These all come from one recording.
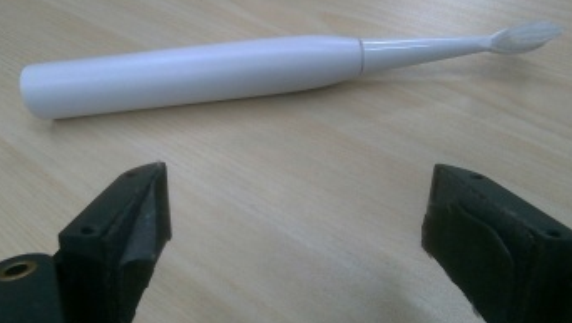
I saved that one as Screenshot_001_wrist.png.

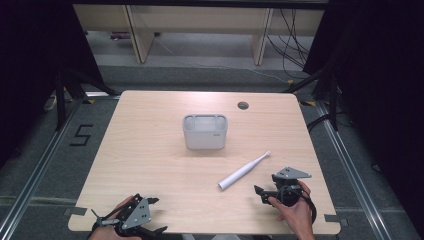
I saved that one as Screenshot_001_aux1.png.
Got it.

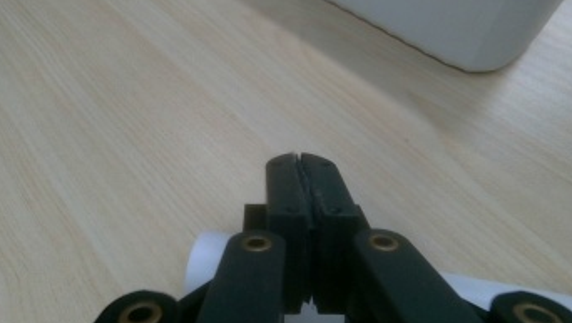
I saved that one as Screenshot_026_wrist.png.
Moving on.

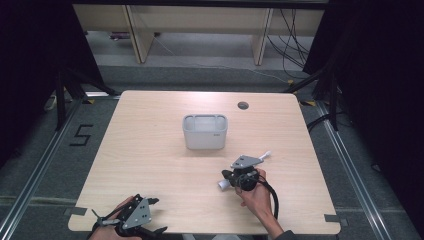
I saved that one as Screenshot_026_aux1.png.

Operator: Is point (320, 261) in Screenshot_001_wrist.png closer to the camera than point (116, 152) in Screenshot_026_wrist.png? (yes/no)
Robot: Yes.
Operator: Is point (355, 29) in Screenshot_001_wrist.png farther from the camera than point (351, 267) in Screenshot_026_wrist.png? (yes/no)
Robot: Yes.
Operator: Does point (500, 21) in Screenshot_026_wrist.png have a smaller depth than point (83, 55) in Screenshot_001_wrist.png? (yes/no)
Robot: Yes.
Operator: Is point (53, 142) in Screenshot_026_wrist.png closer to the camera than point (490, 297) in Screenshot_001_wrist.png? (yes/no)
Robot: No.
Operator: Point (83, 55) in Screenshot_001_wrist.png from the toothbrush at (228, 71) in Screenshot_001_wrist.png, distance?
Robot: About 3.8 in.
